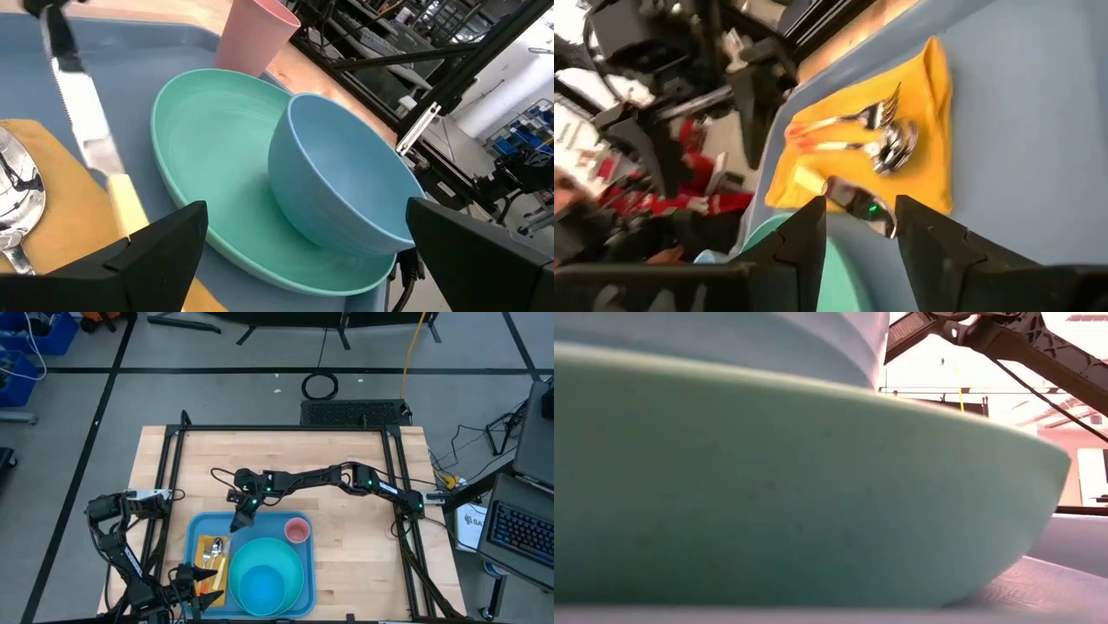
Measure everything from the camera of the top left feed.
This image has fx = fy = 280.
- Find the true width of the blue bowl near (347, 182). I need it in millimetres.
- 122 millimetres.
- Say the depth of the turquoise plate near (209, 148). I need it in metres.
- 0.259 metres.
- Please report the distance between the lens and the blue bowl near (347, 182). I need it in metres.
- 0.293 metres.
